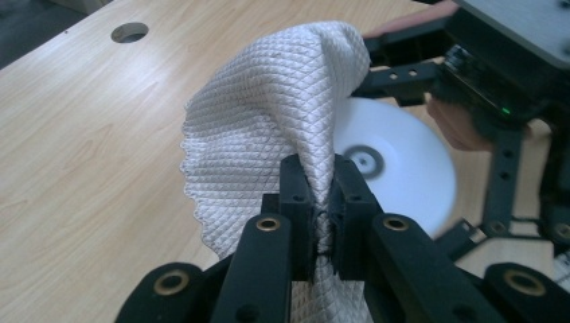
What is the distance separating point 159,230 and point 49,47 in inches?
12.49

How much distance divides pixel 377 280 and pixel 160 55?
1.246ft

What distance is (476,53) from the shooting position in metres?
0.11

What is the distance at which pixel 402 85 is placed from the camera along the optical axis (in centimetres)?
15.9

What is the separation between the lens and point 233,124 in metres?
0.12

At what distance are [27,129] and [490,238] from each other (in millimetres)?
400

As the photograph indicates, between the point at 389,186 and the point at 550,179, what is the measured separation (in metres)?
0.07

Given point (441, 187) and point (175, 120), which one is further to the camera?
point (175, 120)

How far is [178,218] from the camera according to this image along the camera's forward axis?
0.24 m

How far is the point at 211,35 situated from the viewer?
388 millimetres

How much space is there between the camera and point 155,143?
28.9 cm

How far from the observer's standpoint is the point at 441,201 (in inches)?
4.90

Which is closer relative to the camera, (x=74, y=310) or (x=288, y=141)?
(x=288, y=141)

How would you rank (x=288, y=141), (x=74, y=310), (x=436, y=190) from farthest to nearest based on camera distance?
(x=74, y=310) > (x=436, y=190) > (x=288, y=141)

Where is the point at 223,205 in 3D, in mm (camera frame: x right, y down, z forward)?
(-27, 20, 131)

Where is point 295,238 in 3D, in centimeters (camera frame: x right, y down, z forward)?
(0.3, 2.1, 7.7)

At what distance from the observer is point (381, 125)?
14.1cm

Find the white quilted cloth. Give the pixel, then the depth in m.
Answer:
(269, 115), 0.108 m
